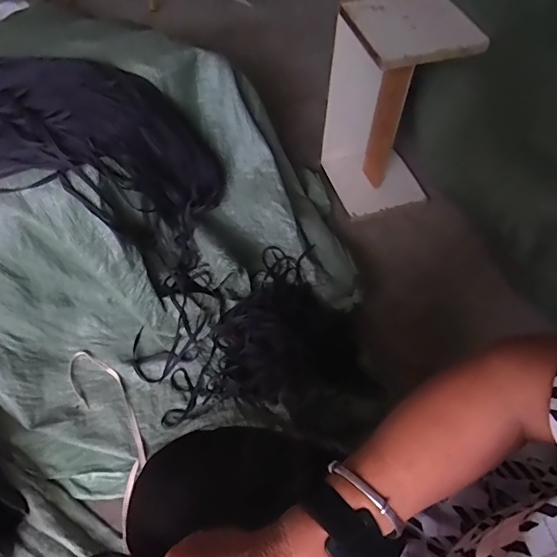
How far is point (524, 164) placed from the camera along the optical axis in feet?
2.952

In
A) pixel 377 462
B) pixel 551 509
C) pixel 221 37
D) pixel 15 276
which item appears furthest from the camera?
pixel 221 37

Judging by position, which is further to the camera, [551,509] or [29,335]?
[29,335]

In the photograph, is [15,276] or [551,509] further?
[15,276]

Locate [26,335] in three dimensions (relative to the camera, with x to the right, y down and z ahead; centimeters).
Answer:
(-46.6, 10.6, 80.4)

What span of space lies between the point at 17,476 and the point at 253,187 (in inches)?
27.58

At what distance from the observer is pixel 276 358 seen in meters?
0.812

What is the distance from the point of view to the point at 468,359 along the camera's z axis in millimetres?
999

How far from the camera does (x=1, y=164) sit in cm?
69.1

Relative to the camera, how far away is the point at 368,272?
3.461ft

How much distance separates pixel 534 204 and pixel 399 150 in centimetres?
40.3

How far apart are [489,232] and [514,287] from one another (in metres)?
0.178

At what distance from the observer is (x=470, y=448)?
11.65 inches

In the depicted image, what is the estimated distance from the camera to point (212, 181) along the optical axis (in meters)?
0.910

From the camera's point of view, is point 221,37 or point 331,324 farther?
point 221,37

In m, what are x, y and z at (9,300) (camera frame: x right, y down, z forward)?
(-0.471, 0.038, 0.762)

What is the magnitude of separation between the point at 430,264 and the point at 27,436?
2.958 ft

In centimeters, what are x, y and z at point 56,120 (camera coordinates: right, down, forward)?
(-35.4, -25.1, 69.8)

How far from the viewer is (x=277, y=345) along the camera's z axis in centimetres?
82.2

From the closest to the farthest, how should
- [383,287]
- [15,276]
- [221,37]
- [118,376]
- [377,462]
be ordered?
[377,462] → [15,276] → [118,376] → [383,287] → [221,37]

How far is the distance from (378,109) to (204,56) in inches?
15.69

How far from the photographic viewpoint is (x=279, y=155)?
103.8 cm
